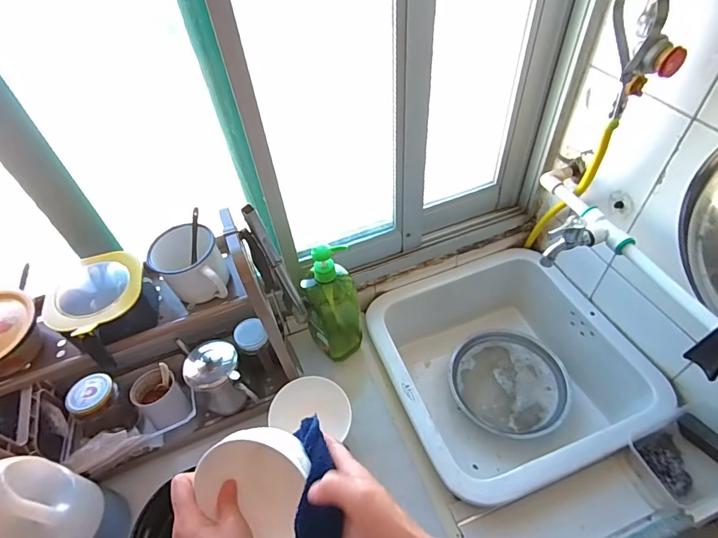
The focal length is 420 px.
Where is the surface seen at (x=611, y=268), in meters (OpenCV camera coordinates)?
(0.491, -0.002, 0.818)

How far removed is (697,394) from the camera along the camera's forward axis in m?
0.732

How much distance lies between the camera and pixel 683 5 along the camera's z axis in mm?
542

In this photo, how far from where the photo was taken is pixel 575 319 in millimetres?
905

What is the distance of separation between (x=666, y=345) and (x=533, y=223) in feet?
1.191

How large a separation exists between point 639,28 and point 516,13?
22.3 cm

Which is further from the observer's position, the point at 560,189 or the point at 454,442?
the point at 454,442

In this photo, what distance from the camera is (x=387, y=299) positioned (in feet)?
3.025

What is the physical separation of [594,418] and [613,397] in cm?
7.9

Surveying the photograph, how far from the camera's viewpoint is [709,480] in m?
0.695

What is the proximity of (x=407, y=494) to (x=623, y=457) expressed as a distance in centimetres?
37.7

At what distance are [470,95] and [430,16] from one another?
1.019ft

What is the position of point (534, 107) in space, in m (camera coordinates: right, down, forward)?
(0.336, -0.310, 0.806)

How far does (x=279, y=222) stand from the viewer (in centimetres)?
68.1

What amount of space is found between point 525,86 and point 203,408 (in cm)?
82.5

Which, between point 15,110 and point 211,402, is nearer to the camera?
point 15,110

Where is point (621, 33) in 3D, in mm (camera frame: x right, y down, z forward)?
(339, -305, 544)

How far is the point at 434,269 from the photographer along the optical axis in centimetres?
95.2

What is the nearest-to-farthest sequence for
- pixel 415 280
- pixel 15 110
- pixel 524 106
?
1. pixel 15 110
2. pixel 524 106
3. pixel 415 280

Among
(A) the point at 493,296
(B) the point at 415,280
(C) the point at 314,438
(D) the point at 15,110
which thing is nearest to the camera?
(C) the point at 314,438

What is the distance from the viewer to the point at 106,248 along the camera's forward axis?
604mm

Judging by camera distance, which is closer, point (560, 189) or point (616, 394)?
point (560, 189)

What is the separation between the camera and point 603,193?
2.517ft
